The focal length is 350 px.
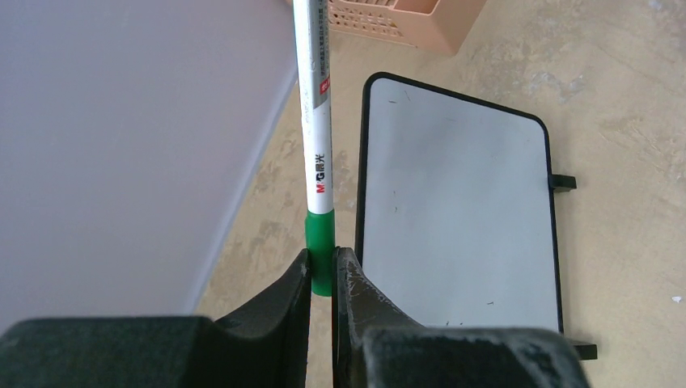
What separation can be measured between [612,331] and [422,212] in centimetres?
21.5

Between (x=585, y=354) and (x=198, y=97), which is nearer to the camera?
(x=585, y=354)

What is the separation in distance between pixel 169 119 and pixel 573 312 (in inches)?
23.34

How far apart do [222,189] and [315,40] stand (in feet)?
1.965

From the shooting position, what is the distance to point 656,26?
1.156 ft

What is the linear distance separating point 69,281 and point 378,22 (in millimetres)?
605

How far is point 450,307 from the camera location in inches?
10.95

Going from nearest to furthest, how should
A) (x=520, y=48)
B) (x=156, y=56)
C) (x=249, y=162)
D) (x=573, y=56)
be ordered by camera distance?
(x=573, y=56)
(x=520, y=48)
(x=156, y=56)
(x=249, y=162)

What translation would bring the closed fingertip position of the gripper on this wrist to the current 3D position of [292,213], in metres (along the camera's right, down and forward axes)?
(-0.085, 0.002, 0.434)

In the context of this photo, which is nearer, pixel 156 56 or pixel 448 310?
pixel 448 310

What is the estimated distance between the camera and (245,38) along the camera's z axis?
58.9 centimetres

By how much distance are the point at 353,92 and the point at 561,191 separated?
341 millimetres

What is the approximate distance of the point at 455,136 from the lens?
314mm

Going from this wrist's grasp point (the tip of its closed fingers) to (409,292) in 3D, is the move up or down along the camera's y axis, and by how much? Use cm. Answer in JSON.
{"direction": "down", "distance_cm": 4.8}

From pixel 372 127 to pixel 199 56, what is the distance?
1.318ft

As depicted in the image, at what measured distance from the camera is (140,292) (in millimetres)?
608

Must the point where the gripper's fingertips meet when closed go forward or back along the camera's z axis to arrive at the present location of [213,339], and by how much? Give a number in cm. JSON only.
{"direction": "back", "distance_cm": 11.5}

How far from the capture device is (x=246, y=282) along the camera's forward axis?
607mm

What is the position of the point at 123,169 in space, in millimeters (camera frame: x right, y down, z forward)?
(-341, -43, 524)

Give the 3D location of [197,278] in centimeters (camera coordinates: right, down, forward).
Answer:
(-29.4, 15.9, 67.7)

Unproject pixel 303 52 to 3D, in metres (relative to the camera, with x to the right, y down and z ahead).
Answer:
(-0.013, -0.044, 0.105)

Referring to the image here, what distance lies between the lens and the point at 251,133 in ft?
2.165

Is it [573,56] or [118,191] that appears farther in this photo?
[118,191]

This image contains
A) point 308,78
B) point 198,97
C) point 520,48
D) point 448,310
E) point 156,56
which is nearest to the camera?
point 308,78

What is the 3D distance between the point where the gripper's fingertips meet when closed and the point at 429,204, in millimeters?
162

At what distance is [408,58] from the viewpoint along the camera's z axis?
521mm

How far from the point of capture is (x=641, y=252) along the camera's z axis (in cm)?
31.7
